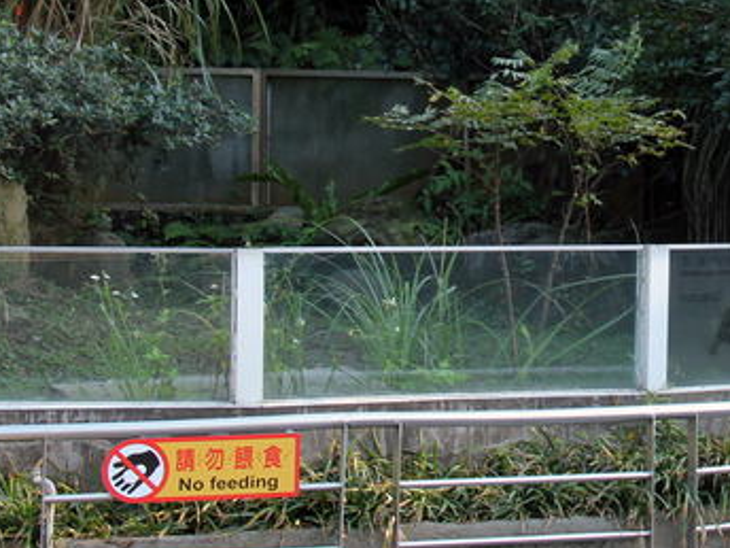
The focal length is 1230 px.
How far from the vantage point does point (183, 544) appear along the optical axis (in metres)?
5.65

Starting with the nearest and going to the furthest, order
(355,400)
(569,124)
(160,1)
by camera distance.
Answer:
(355,400) < (569,124) < (160,1)

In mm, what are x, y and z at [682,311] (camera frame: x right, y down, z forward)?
(1770, 210, 6753)

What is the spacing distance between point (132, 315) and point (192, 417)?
601mm

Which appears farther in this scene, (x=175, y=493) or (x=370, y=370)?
(x=370, y=370)

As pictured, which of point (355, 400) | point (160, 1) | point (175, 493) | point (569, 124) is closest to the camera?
point (175, 493)

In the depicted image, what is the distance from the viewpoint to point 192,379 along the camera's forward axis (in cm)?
646

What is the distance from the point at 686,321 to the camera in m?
6.77

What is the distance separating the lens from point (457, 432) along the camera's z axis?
6.46 metres

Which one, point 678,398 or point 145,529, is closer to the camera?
point 145,529

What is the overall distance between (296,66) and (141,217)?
2.51 m

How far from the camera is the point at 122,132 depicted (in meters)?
9.55

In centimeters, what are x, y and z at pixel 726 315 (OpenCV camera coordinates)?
(205, 24, 684)

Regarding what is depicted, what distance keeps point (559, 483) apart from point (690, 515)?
66 cm

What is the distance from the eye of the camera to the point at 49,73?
334 inches

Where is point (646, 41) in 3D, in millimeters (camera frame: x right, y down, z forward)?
(2227, -1846, 9555)

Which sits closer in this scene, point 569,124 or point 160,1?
point 569,124

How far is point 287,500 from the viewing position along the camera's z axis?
233 inches

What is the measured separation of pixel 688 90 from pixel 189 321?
484 centimetres

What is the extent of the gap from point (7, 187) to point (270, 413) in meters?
3.50

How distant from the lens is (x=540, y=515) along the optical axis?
6.03 m

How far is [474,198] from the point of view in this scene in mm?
11540

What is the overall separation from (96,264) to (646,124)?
3.76m
